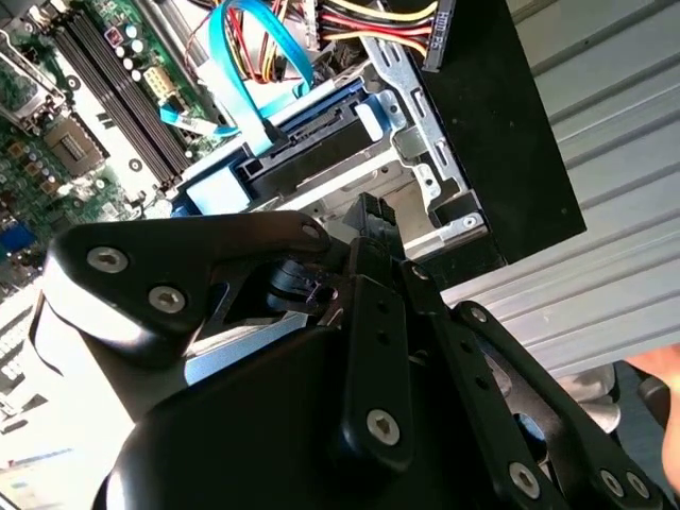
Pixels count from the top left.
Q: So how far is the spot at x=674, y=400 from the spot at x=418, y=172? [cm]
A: The distance is about 56 cm.
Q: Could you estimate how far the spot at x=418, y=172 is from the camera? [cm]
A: Roughly 19 cm from the viewpoint.
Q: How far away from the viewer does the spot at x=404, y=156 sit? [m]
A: Depth: 0.19 m.
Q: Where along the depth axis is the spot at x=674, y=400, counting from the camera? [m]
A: Maybe 0.52 m.
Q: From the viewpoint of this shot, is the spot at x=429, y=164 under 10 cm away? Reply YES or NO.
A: NO.
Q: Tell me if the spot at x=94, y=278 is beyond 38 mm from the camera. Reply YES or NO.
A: YES.
